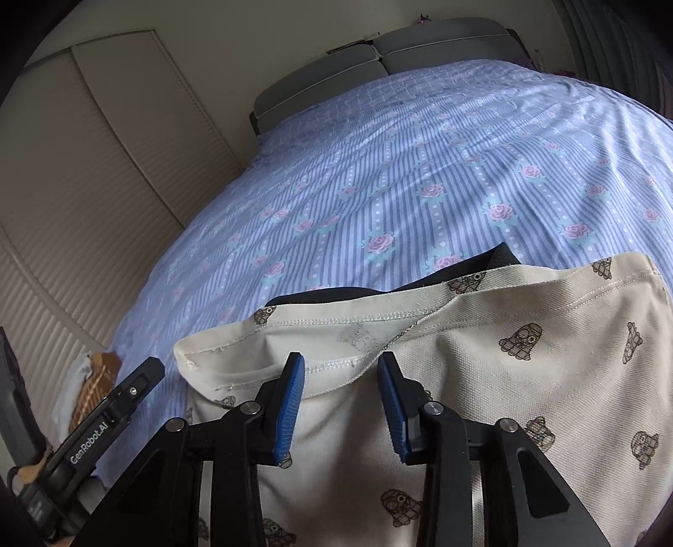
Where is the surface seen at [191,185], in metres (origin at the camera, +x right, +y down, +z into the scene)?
(-1.015, -0.708, 1.454)

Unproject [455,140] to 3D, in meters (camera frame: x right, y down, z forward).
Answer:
(0.156, -0.203, 0.285)

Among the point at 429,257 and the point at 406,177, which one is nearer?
the point at 429,257

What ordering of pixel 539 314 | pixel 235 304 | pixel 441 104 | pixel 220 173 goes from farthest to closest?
1. pixel 220 173
2. pixel 441 104
3. pixel 235 304
4. pixel 539 314

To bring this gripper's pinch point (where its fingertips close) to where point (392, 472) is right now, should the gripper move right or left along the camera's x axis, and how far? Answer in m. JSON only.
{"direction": "right", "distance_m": 0.021}

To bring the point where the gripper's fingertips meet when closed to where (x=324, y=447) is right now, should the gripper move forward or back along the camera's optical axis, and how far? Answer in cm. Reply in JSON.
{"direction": "back", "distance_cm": 2.0}

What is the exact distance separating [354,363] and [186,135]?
2.08 m

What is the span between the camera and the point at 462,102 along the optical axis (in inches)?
16.20

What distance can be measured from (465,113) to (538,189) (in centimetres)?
31.3

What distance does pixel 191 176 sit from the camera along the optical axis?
1456mm

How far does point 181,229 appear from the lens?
4.504 ft

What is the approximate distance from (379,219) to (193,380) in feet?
0.67

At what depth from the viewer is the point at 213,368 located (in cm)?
16.3

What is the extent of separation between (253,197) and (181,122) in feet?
5.50

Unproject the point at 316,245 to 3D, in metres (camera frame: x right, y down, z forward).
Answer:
(-0.023, -0.041, 0.237)

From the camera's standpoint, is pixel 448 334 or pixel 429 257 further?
pixel 429 257

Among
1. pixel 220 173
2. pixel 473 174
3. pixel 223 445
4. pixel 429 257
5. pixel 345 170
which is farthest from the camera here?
pixel 220 173

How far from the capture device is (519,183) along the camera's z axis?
0.17 m

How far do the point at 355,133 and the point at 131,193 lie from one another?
133.1 centimetres

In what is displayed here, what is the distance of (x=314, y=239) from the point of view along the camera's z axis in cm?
24.8

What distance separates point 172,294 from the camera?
1.273 ft

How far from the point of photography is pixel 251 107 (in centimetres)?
156.5

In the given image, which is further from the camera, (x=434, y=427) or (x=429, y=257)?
(x=429, y=257)

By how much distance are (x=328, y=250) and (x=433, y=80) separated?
1.06m

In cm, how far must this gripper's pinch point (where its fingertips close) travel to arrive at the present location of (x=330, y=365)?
0.7

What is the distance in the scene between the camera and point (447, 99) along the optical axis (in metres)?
0.47

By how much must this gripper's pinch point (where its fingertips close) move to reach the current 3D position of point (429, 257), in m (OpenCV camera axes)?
(0.060, -0.059, 0.043)
